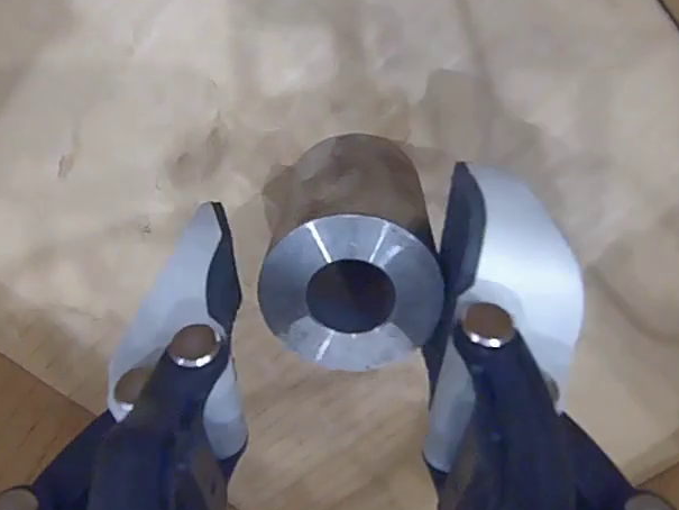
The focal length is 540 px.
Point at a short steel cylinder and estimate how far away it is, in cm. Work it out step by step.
Position in the image: (349, 283)
Edge pixels: (260, 273), (431, 235)
Apparent size = √((431 - 260)² + (273 - 235)²) = 175 px
Actual size ≈ 3.3 cm
Distance = focal length · actual size / apparent size = 540 · 3.3 / 175 = 10.2 cm
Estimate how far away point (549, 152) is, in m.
0.149
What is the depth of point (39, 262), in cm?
16.6
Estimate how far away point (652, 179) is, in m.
0.152
